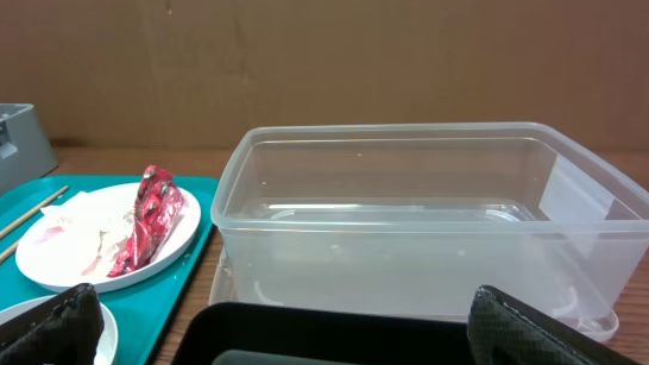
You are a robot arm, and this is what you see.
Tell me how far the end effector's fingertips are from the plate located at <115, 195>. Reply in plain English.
The Euclidean distance from the gripper fingertips to the plate located at <115, 195> is 440 mm.
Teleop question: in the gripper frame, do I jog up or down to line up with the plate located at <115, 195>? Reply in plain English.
To aim directly at the plate located at <115, 195>, the end effector must shift, in its own frame, down.
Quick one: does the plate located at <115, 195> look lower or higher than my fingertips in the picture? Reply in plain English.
The plate located at <115, 195> is higher in the picture.
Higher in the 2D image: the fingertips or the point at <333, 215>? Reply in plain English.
In the 2D image, the point at <333, 215> appears higher than the fingertips.
